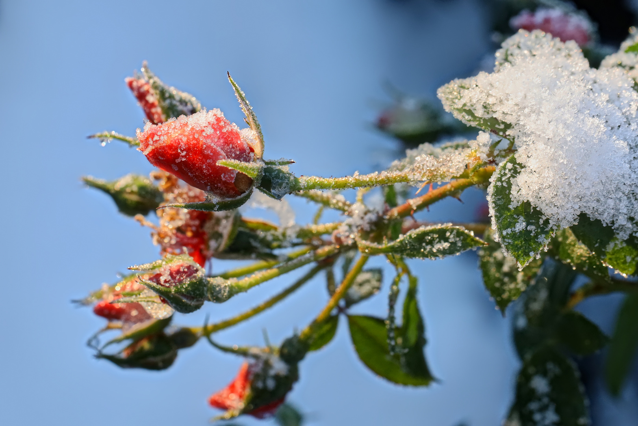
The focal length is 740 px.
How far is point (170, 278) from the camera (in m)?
0.146
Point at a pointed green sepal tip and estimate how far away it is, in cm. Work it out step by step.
Position in the image: (215, 204)
Edge pixels: (158, 208), (252, 194)
Size in the image = sqrt((252 - 158)^2 + (208 - 194)^2) = 95 px
Real size ≈ 1.7 cm
Depth = focal length * real size / size in the image = 740 * 1.7 / 95 = 13.2 cm
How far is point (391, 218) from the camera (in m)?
0.165
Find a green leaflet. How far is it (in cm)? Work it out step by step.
Position in the image: (427, 243)
Edge pixels: (359, 249), (481, 240)
Size in the image = sqrt((481 - 359)^2 + (249 - 240)^2) = 122 px
Real size ≈ 2.4 cm
Depth = focal length * real size / size in the image = 740 * 2.4 / 122 = 14.6 cm
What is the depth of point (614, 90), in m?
0.142
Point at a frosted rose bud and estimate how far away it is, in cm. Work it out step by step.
Position in the image: (199, 152)
Edge pixels: (138, 129), (252, 180)
Size in the image = sqrt((252 - 138)^2 + (180 - 129)^2) = 125 px
Real size ≈ 2.2 cm
Depth = focal length * real size / size in the image = 740 * 2.2 / 125 = 13.0 cm
